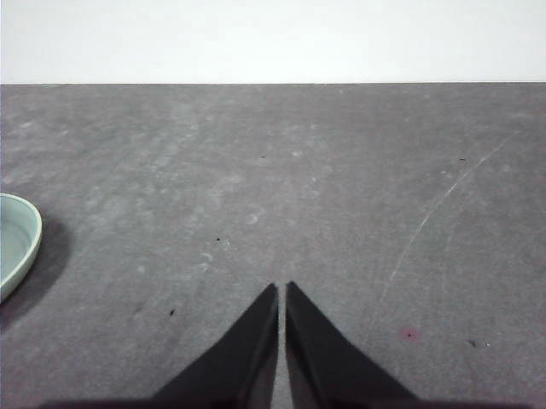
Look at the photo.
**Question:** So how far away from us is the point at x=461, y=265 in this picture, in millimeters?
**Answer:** The point at x=461, y=265 sits about 299 millimeters away.

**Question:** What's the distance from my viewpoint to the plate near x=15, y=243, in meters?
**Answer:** Roughly 0.327 meters.

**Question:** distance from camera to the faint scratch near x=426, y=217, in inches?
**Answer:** Close to 13.8 inches.

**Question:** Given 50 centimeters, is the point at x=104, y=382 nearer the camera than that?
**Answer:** yes

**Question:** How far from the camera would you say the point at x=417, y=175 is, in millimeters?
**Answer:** 414 millimeters.

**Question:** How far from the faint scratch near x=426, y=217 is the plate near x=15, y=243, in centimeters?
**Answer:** About 35.9 centimeters, straight-line.

